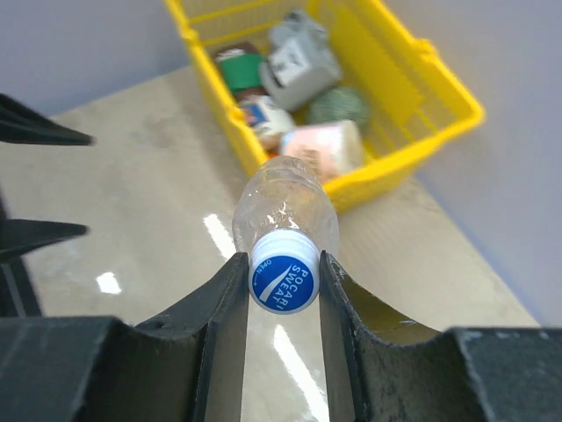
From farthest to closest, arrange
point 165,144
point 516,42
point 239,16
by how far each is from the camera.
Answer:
point 165,144 > point 239,16 > point 516,42

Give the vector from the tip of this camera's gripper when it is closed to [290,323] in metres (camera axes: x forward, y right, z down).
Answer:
(0.417, 0.005, 0.158)

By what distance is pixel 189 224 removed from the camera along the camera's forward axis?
24.64 inches

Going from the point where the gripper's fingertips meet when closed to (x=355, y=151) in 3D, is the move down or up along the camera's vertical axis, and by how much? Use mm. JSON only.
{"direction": "up", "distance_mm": 122}

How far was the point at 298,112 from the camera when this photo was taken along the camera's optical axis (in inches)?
26.12

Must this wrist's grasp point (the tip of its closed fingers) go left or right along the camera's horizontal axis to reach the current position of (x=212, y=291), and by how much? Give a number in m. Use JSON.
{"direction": "left", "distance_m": 0.020}

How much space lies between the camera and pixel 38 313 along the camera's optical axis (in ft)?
1.781

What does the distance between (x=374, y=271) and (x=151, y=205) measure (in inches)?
16.68

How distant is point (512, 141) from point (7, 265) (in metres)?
0.823

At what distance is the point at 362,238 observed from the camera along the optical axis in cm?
64.3

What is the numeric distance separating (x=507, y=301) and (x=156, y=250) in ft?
2.080

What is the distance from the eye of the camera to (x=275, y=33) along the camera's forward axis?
663mm

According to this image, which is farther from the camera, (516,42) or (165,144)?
(165,144)

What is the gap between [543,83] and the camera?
431mm

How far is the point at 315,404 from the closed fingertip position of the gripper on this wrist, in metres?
0.093

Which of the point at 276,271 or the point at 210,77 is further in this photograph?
the point at 210,77

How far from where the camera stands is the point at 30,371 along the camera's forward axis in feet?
0.104

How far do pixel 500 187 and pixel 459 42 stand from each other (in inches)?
9.22

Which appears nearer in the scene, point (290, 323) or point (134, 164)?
point (290, 323)

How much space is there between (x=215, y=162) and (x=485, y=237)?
1.738 ft

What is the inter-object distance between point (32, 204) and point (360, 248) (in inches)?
23.63

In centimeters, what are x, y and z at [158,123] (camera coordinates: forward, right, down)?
(70.7, -26.6, -19.1)

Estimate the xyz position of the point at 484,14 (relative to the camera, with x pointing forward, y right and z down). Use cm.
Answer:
(45.3, 26.1, -26.8)

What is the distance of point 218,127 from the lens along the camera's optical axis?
28.12 inches

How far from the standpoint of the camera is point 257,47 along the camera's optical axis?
2.316ft

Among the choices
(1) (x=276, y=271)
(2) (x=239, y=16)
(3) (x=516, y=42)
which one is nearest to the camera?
(1) (x=276, y=271)

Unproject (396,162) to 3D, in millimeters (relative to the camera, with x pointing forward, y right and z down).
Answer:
(429, 135, -67)
